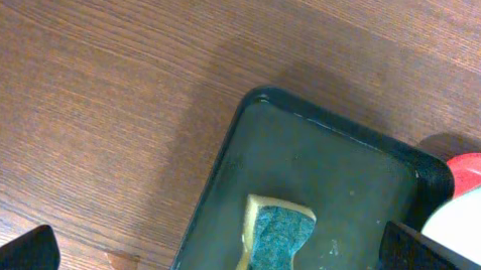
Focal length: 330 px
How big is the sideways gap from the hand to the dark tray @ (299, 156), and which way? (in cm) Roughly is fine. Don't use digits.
Right: seven centimetres

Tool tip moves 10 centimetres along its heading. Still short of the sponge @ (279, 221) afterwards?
Yes

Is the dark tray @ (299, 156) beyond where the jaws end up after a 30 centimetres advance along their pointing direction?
No

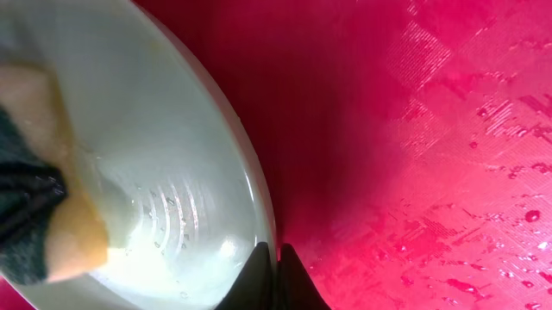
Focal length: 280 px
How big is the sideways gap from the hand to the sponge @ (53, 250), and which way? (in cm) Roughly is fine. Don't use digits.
Left: ten centimetres

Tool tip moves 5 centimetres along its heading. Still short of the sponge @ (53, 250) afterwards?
No

